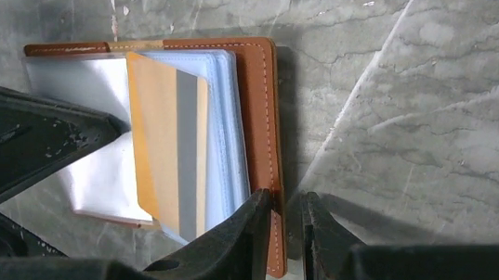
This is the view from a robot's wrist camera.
If you want to line up with the brown card holder at pixel [254, 52], is it a left or a right move? Answer: left
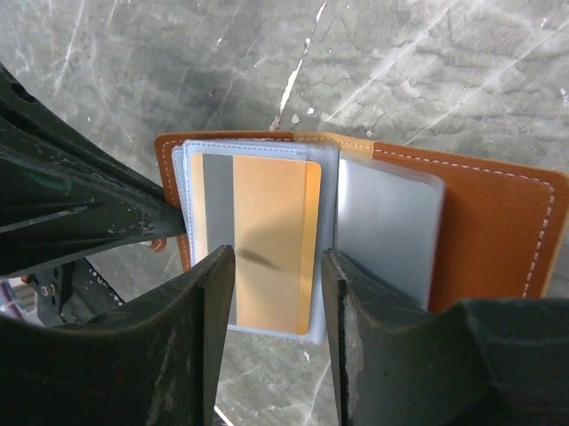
If you want to line up with the brown card holder at pixel [504, 210], is it a left or a right move? Answer: right
